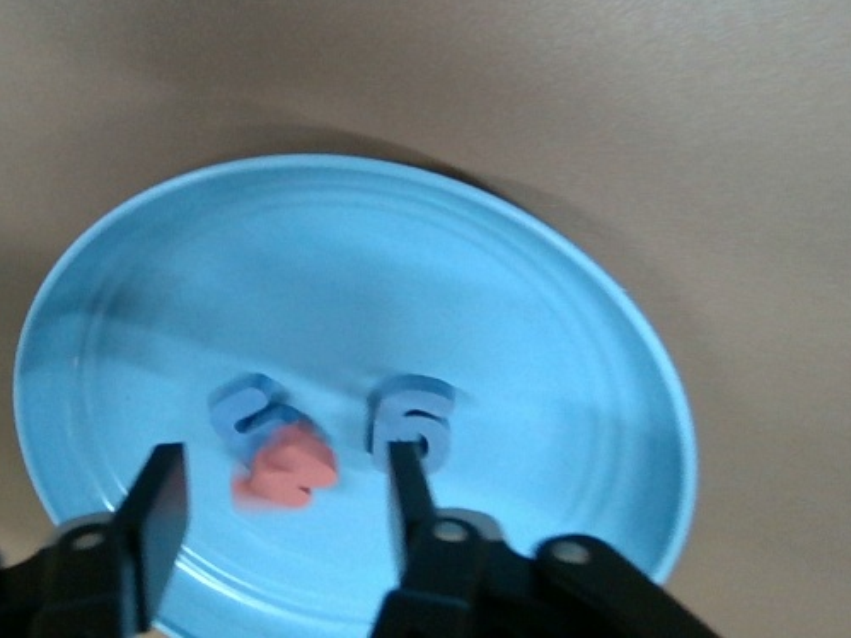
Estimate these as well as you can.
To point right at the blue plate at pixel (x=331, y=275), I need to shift 0.01 m to the right and 0.04 m up.
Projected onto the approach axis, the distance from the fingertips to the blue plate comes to 0.03 m.
